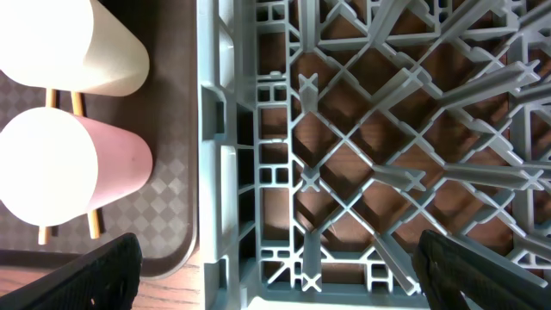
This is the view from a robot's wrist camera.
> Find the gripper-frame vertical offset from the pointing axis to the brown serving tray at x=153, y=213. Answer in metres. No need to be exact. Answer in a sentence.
The up/down offset of the brown serving tray at x=153, y=213 from the tool axis, in gripper coordinates, is 0.09 m down.
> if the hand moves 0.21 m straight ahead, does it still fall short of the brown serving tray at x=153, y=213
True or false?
False
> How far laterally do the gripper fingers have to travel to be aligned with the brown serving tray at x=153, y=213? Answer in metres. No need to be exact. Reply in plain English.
Roughly 0.11 m to the left for the brown serving tray at x=153, y=213.
